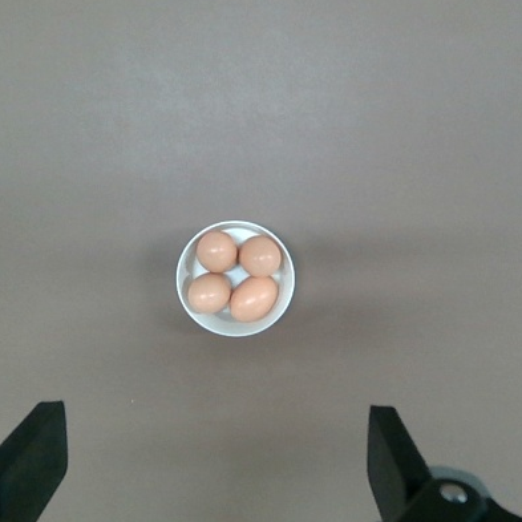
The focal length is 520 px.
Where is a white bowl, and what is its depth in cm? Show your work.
Pixel: (221, 323)
Edges: (177, 278), (294, 278)
Apparent span = 294 - 177 = 117 px
Real span ~ 12.0 cm
Distance = focal length * real span / apparent span = 520 * 12.0 / 117 = 53.3 cm
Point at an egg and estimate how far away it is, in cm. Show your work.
Pixel: (254, 296)
Edges: (234, 318), (272, 279)
Apparent span = sqrt((272 - 234)**2 + (318 - 279)**2) = 54 px
Real span ~ 5.5 cm
Distance = focal length * real span / apparent span = 520 * 5.5 / 54 = 53.0 cm
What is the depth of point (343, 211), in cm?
55.6
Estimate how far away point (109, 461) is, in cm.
58.8
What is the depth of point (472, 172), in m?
0.551
